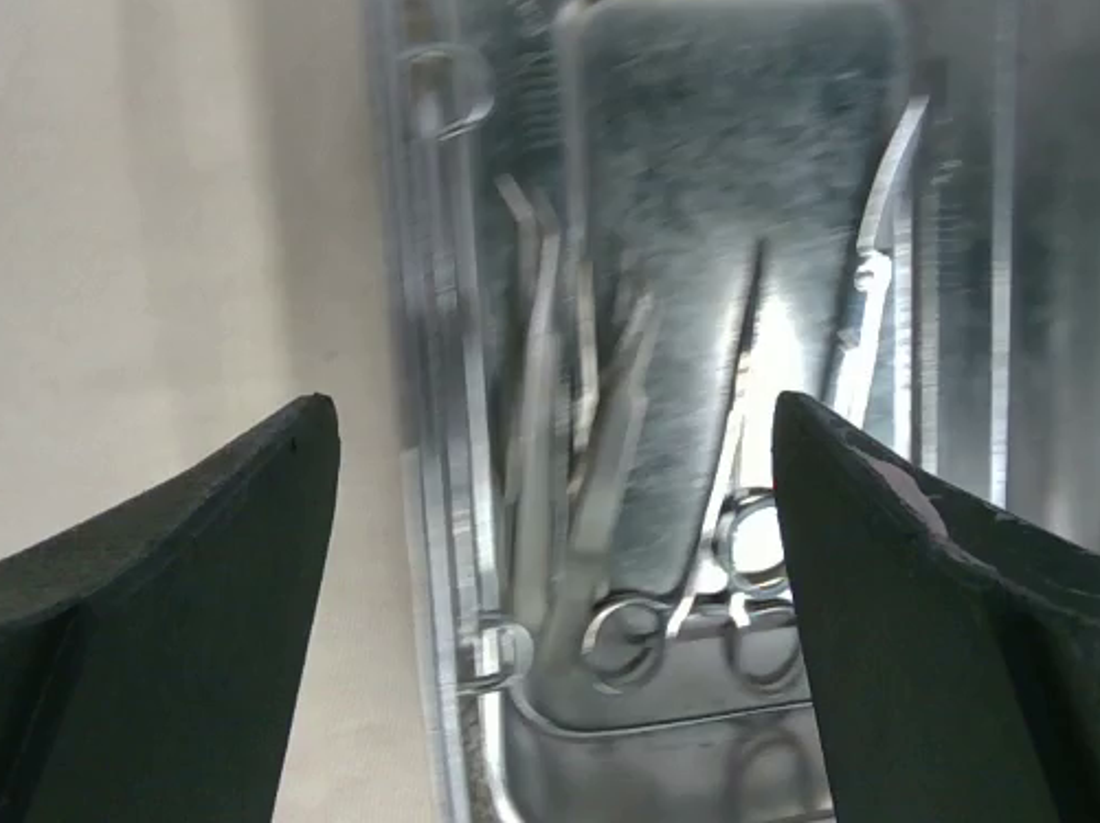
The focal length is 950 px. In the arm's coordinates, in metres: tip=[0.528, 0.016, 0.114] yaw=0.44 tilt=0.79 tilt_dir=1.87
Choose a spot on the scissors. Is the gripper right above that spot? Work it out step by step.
Scissors: pixel (751, 604)
Where the gripper would land: (503, 335)
Error right in the image: about 0.068 m
Error up in the image: about -0.078 m
Image right, in the arm's axes = (cos(yaw), sin(yaw)) = (cos(0.44), sin(0.44)) = (0.905, 0.426)
Image up, in the arm's axes = (-sin(yaw), cos(yaw)) = (-0.426, 0.905)
Move = error right * image right + error up * image up = 0.068 * (0.905, 0.426) + (-0.078) * (-0.426, 0.905) = (0.095, -0.042) m
Goal = tip + move = (0.528, 0.016) + (0.095, -0.042) = (0.623, -0.026) m
Distance to move = sqrt(0.095^2 + (-0.042)^2) = 0.104 m
Lined up (within 0.02 m)? 0.104 >= 0.02, so no
